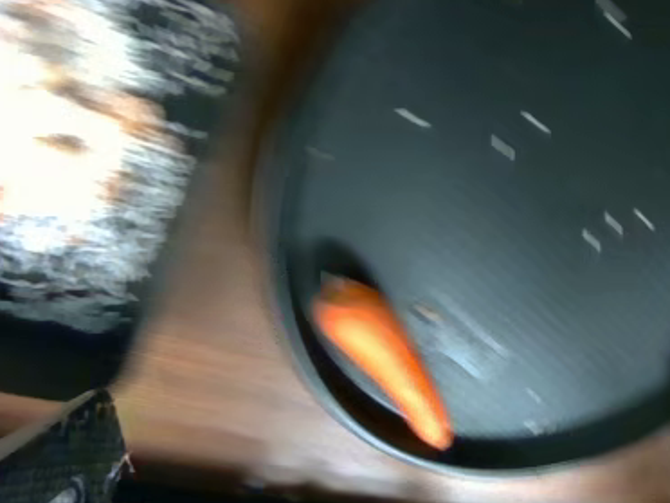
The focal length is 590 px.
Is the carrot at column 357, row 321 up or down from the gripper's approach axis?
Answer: down
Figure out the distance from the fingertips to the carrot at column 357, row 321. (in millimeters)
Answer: approx. 204 mm
